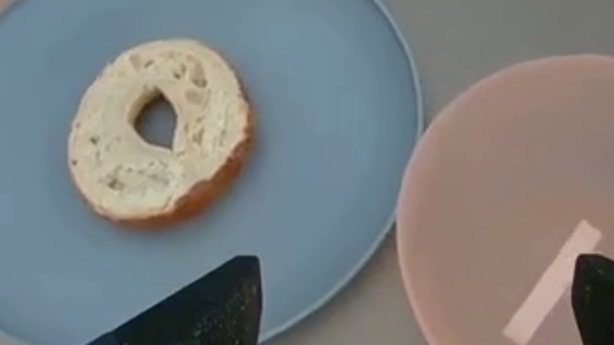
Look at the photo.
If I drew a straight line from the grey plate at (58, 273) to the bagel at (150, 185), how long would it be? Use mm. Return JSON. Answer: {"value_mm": 63}
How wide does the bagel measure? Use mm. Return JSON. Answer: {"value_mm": 102}
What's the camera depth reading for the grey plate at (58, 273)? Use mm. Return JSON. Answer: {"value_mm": 300}
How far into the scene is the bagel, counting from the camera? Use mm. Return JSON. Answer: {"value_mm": 301}
